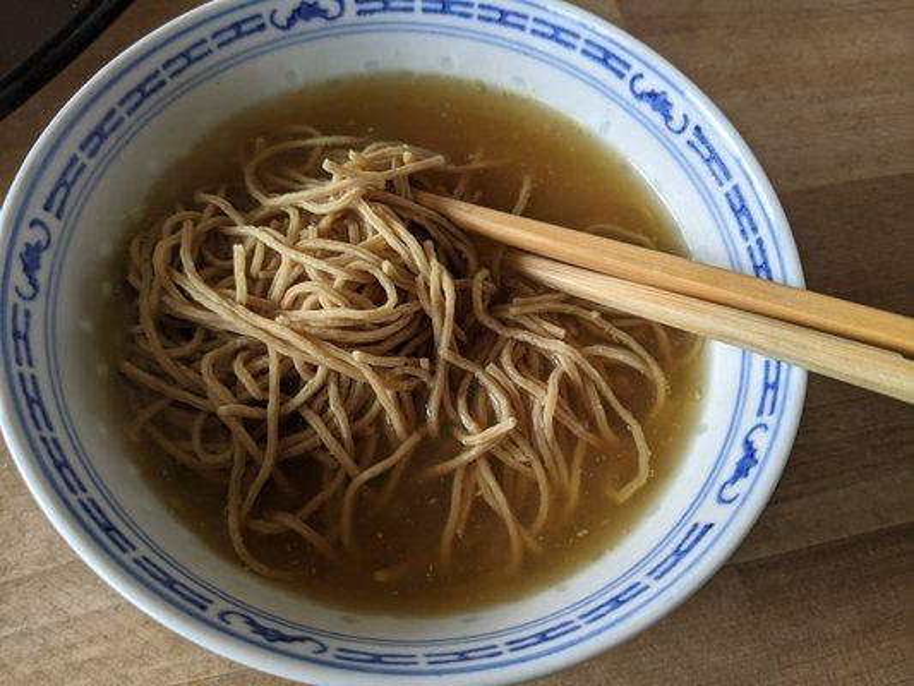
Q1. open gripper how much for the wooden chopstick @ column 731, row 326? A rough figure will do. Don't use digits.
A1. Seven millimetres

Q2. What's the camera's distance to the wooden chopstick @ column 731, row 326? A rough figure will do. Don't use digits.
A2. Two hundred eighty-eight millimetres

